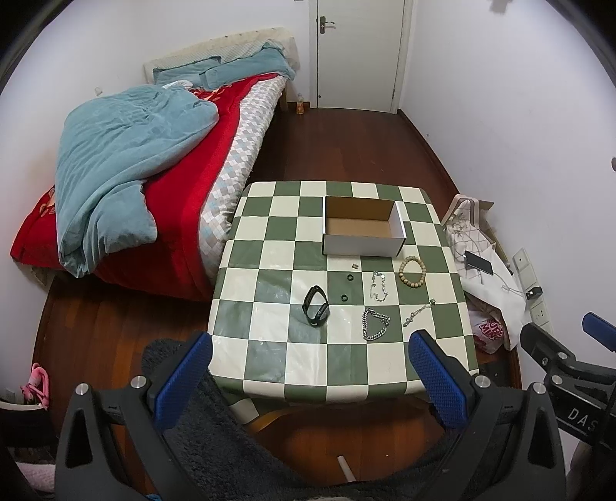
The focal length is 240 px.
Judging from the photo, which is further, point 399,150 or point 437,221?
point 399,150

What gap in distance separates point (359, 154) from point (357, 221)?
1207mm

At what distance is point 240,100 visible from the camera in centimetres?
109.0

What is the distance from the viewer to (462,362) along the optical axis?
391mm

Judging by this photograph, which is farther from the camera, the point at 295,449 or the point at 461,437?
the point at 295,449

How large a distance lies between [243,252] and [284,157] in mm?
1224

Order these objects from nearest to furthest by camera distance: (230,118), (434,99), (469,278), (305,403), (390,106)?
(305,403), (469,278), (230,118), (434,99), (390,106)

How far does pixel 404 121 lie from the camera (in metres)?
1.98

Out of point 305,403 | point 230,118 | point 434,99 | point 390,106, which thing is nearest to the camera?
point 305,403

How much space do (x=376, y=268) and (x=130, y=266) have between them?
30.58 inches

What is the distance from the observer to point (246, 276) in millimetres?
512

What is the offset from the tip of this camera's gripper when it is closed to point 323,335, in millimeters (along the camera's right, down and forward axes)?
(26, 107, 309)

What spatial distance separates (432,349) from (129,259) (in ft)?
2.74

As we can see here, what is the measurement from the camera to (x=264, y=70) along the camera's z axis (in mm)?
1427

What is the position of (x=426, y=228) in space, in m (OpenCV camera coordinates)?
(0.320, -0.092, 0.590)

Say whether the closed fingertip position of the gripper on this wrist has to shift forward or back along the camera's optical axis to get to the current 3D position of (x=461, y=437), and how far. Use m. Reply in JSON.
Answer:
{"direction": "back", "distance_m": 0.087}

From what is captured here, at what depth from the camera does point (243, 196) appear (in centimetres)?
65.9

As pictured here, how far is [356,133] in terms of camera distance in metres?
1.76

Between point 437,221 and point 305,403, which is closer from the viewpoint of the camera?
point 305,403

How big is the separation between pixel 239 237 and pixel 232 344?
267mm

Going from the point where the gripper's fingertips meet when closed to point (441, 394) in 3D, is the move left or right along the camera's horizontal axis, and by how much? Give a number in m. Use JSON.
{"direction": "right", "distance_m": 0.053}

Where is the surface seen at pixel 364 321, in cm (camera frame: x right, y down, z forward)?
(10.7, 12.0, 45.2)

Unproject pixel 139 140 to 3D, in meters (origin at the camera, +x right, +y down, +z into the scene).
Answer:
(-0.621, -0.441, 0.608)

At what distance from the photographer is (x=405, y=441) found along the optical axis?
623mm

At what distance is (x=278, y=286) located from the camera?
1.632ft

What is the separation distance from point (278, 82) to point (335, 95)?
2.803ft

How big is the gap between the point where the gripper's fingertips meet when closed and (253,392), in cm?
34.0
